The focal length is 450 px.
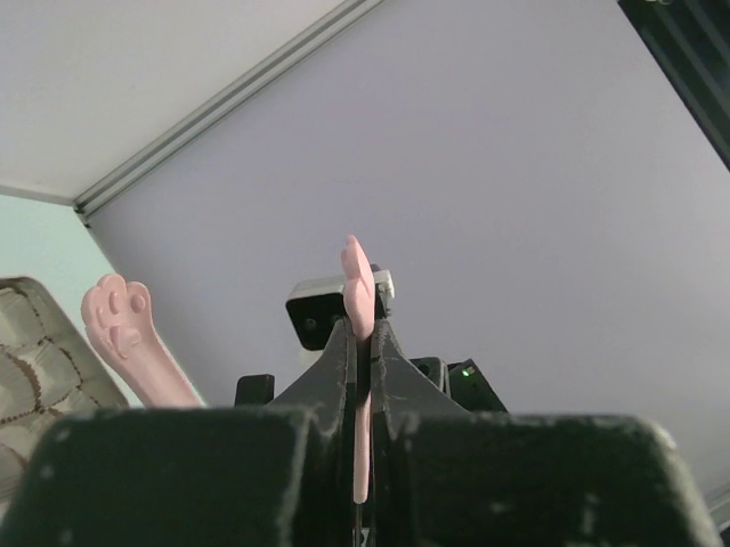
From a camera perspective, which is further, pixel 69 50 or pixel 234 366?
pixel 234 366

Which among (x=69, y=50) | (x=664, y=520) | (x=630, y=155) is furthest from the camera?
(x=630, y=155)

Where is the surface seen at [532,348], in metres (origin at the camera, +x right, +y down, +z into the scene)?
(0.282, 0.123, 0.768)

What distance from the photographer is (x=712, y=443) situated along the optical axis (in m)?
0.762

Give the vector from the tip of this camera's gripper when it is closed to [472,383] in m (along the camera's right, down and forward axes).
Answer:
(0.075, 0.057, 0.163)

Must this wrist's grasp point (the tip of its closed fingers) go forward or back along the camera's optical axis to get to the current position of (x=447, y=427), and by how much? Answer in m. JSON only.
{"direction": "back", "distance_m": 0.115}

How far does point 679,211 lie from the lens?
2.466 feet

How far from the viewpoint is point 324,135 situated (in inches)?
30.44

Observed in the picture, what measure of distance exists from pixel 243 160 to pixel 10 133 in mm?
325

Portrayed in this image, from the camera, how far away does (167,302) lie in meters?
0.786

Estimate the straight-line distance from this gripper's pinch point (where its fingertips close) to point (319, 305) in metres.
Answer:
0.132

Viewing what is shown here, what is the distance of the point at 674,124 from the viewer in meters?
0.749

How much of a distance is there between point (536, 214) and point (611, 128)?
19.4 cm

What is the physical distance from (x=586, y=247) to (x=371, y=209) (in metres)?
0.376

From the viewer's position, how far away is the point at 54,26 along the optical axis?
0.451 meters

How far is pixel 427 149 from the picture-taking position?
767 mm

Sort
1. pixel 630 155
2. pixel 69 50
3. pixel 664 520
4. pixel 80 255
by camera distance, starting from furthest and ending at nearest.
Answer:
pixel 630 155, pixel 80 255, pixel 69 50, pixel 664 520

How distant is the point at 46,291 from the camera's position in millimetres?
461

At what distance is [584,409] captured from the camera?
76.8cm

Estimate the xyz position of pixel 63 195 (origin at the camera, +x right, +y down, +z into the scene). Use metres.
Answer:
(-0.499, -0.133, 0.720)

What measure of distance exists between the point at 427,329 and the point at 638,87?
1.795ft

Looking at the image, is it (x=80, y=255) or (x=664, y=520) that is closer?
(x=664, y=520)

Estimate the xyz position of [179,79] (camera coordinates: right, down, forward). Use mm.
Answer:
(-279, -292, 652)

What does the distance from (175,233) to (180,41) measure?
0.322 meters

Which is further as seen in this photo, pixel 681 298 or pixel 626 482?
pixel 681 298

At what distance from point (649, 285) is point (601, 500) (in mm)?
863

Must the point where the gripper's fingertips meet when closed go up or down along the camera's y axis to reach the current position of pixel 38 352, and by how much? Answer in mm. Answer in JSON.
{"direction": "down", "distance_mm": 57}
